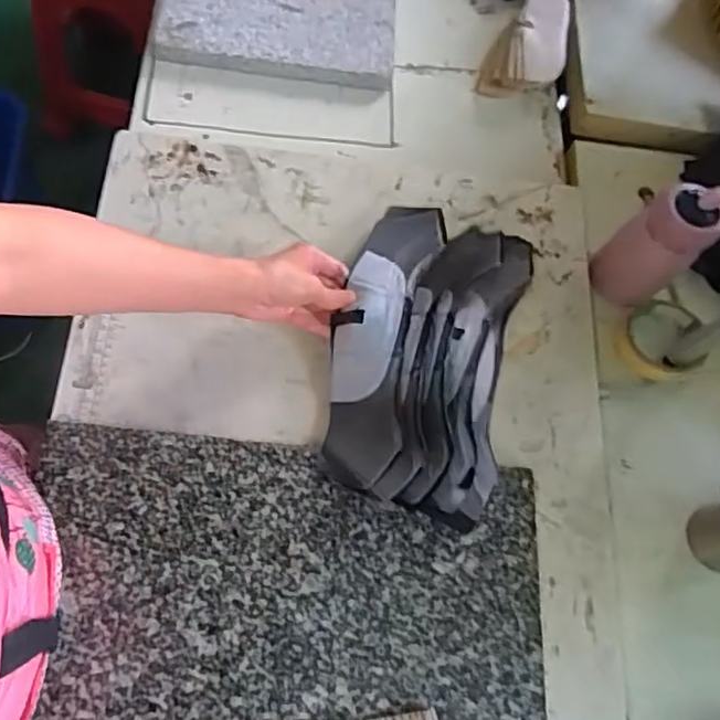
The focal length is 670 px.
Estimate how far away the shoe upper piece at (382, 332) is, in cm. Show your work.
Endpoints: (405, 206), (345, 485)
Real span ≈ 27.3 cm
Apparent span = sqrt((405 - 345)^2 + (485 - 206)^2) = 285 px
Depth = focal length * real span / apparent span = 670 * 27.3 / 285 = 64.2 cm
